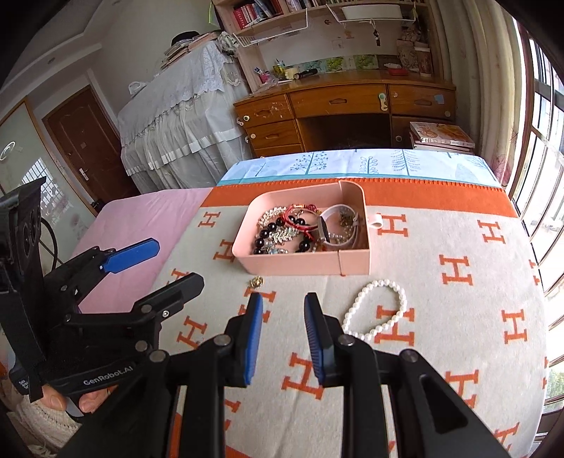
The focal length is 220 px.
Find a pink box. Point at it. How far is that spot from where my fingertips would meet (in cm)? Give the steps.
Where the fingertips would meet: at (284, 302), depth: about 12.9 cm
Pink box: at (341, 261), depth: about 23.8 cm
Forward = object depth - fingertip depth = 23.8 - 12.9 = 10.9 cm
Right of the fingertips: about 6.6 cm
Down from the fingertips: about -1.5 cm
Straight-line distance = sqrt(forward^2 + right^2 + down^2) = sqrt(10.9^2 + 6.6^2 + (-1.5)^2) = 12.8 cm
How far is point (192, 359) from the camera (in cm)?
6.5
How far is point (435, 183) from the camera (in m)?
0.301
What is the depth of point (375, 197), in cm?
32.3
